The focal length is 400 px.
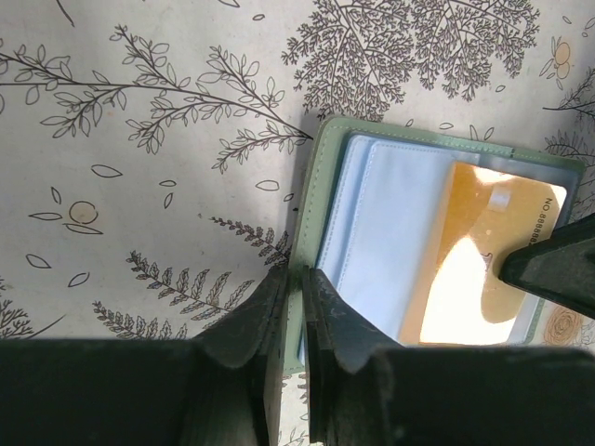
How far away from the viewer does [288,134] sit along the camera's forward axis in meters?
0.138

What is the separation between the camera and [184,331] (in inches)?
5.61

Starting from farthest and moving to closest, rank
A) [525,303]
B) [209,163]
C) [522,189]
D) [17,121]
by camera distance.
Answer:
1. [525,303]
2. [522,189]
3. [209,163]
4. [17,121]

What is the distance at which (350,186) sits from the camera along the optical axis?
0.149 metres

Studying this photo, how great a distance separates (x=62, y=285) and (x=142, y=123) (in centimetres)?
5.5

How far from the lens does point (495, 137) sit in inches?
7.08

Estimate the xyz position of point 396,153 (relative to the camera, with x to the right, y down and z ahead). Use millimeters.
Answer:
(38, -27, 153)

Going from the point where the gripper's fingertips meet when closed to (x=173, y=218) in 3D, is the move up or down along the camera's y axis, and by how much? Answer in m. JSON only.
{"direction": "up", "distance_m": 0.022}

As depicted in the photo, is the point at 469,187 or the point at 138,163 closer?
the point at 138,163

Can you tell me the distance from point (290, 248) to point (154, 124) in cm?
6.4

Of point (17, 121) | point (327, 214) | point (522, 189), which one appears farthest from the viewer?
point (522, 189)

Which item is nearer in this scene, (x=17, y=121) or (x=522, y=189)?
(x=17, y=121)

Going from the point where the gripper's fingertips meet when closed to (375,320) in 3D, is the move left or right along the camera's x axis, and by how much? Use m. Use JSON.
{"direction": "right", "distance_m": 0.034}

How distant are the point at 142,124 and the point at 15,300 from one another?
0.064 metres

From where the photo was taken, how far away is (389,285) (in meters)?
0.171

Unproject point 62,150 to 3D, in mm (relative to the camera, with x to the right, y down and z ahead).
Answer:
(-66, -20, 113)

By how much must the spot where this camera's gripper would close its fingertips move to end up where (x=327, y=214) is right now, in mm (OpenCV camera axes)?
(11, -24, 1)

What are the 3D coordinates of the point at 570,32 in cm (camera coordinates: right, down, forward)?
(12.6, -8.8, 18.1)

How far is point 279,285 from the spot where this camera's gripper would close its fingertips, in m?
0.027

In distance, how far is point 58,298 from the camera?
0.122 m

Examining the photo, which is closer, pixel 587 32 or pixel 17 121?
pixel 17 121

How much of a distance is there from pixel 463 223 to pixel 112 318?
0.472 ft

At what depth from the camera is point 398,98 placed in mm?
153

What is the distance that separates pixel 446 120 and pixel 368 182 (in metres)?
0.047

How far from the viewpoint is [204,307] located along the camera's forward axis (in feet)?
0.470

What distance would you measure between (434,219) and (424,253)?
15mm

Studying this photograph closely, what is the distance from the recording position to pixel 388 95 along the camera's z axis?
5.93 inches
